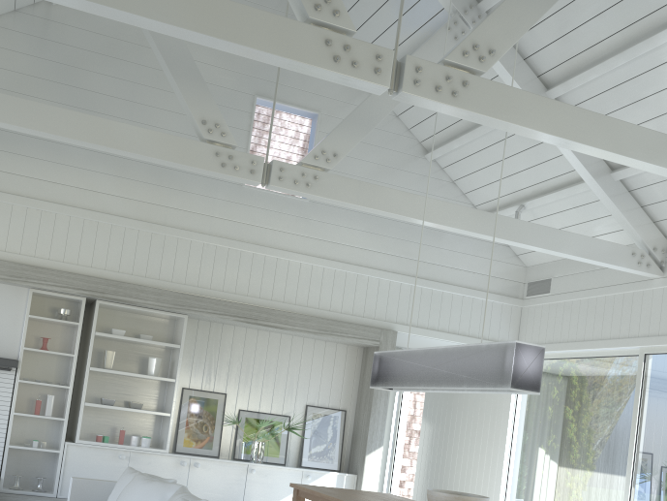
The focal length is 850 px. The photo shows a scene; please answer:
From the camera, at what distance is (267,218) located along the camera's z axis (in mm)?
9272

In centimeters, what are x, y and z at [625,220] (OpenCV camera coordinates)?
(274, -27, 818)

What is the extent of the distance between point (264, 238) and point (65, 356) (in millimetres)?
2410

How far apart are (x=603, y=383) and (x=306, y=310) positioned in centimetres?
320

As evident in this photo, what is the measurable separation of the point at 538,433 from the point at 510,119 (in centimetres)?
554

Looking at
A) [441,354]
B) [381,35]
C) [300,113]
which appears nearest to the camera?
[441,354]

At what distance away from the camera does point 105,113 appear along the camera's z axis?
28.8ft

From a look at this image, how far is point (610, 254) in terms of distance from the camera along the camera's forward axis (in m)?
8.05

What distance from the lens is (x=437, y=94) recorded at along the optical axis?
4837 mm

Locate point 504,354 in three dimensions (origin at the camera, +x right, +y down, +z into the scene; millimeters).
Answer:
(983, 594, 4887)

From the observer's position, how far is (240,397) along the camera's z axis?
30.3 ft

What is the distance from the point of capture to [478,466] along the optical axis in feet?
34.2

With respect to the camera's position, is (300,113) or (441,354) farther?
(300,113)

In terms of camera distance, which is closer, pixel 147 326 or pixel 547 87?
pixel 547 87

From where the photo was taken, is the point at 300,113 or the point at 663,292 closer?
the point at 663,292

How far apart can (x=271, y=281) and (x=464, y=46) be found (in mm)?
4693

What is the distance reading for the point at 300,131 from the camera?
13.3m

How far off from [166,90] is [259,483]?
13.8 feet

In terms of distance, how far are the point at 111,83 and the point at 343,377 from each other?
3990 millimetres

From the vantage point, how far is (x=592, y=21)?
283 inches

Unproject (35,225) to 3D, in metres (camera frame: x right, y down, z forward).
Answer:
(-2.91, -0.24, 8.36)

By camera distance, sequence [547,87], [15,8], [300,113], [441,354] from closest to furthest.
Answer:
[441,354] < [547,87] < [15,8] < [300,113]

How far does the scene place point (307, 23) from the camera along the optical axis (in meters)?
4.60
